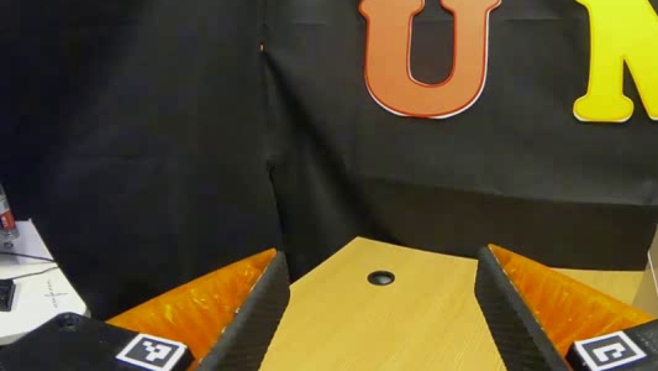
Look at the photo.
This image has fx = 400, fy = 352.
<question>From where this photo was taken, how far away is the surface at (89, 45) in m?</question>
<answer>Looks like 0.645 m.</answer>
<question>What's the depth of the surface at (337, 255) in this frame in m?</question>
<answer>0.788 m.</answer>
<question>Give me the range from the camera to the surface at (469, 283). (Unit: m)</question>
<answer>Roughly 0.660 m.</answer>
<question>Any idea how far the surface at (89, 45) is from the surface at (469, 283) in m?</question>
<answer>I'd say 0.885 m.</answer>
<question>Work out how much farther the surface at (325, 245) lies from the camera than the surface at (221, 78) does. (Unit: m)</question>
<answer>0.186 m.</answer>
